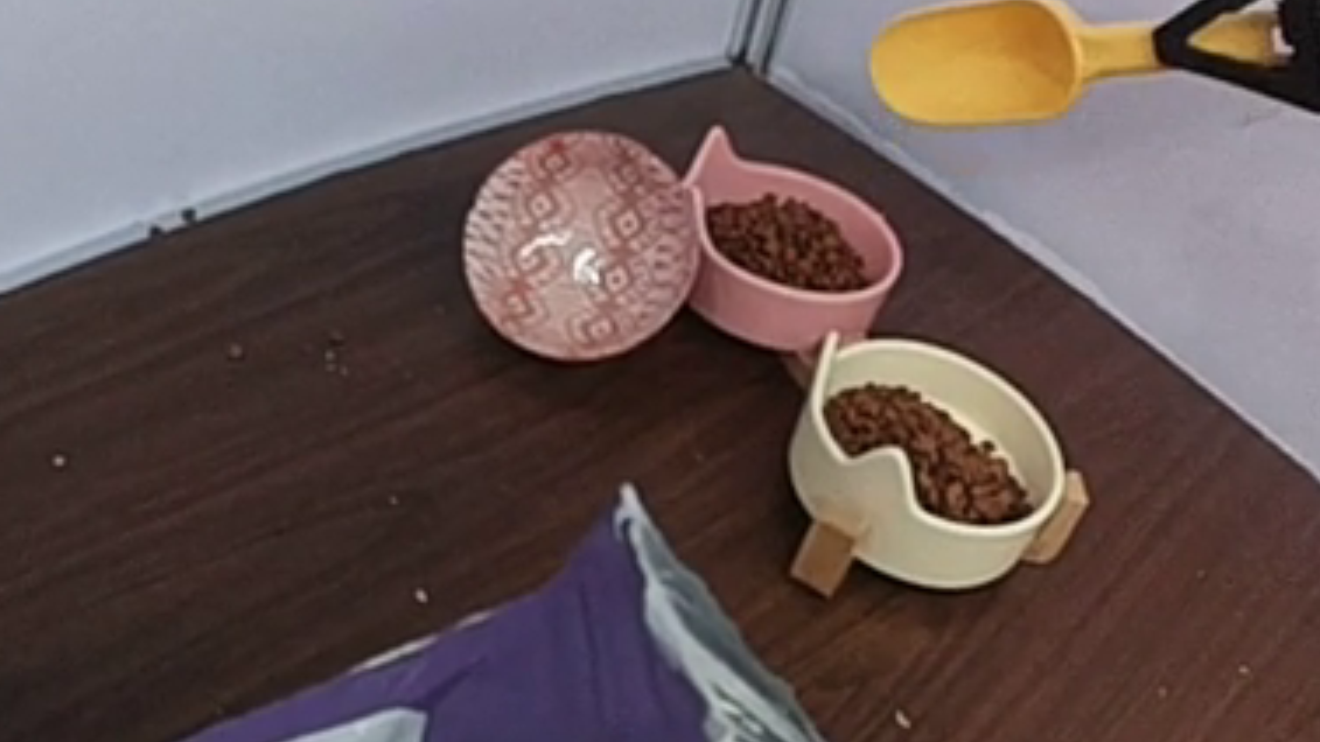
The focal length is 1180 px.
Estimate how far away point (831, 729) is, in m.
0.470
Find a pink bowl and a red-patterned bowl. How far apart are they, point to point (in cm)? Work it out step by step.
Pink bowl: pixel (768, 313), depth ≈ 58.6 cm
Red-patterned bowl: pixel (582, 257), depth ≈ 60.2 cm
Gap in the image plane ≈ 9.9 cm
Depth gap = 60.2 - 58.6 = 1.6 cm
Total distance = sqrt(gap in the image plane^2 + depth gap^2) = sqrt(9.9^2 + 1.6^2) = 10.0 cm
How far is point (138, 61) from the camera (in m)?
0.562
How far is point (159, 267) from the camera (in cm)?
59.1
